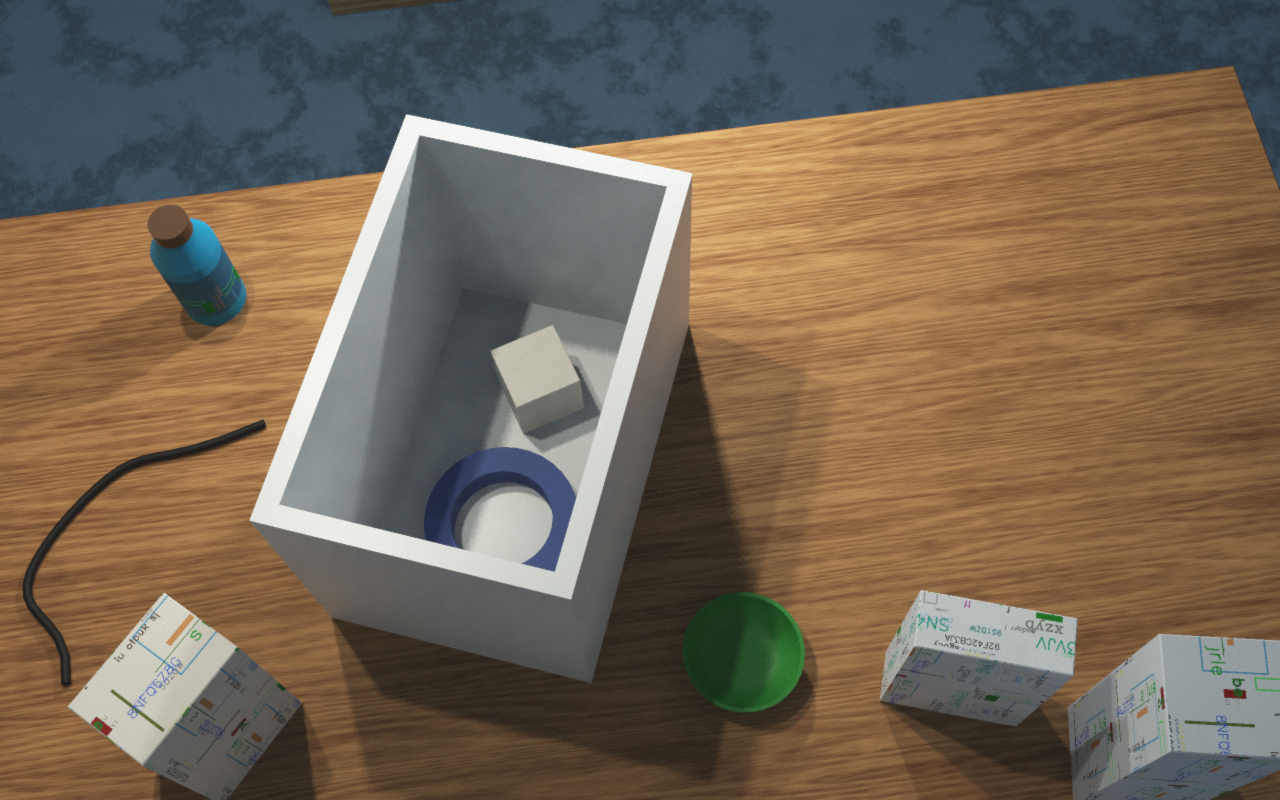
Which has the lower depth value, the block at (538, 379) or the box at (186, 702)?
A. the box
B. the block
A.

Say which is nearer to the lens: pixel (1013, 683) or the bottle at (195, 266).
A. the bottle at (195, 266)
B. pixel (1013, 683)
B.

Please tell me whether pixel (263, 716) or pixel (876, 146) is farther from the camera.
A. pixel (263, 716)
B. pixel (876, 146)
B.

